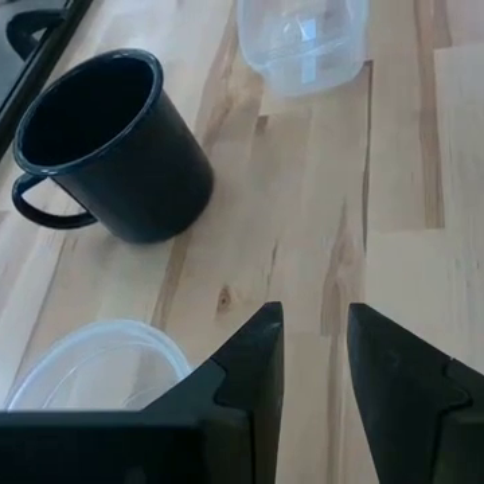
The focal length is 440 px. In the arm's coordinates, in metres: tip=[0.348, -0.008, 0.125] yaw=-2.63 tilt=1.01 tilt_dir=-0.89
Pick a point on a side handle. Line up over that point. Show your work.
Side handle: at (55, 219)
Where the gripper would land: (368, 436)
Error right in the image ~ -0.196 m
Error up in the image ~ 0.148 m
Image right, in the arm's axes = (cos(yaw), sin(yaw)) = (cos(-2.63), sin(-2.63)) = (-0.872, -0.490)
Image up, in the arm's axes = (-sin(yaw), cos(yaw)) = (0.490, -0.872)
Move = error right * image right + error up * image up = -0.196 * (-0.872, -0.490) + 0.148 * (0.490, -0.872) = (0.243, -0.033) m
Goal = tip + move = (0.348, -0.008) + (0.243, -0.033) = (0.591, -0.041) m
Distance to move = sqrt(0.243**2 + (-0.033)**2) = 0.245 m
Lined up before moving (within 0.02 m)? 0.245 >= 0.02, so no
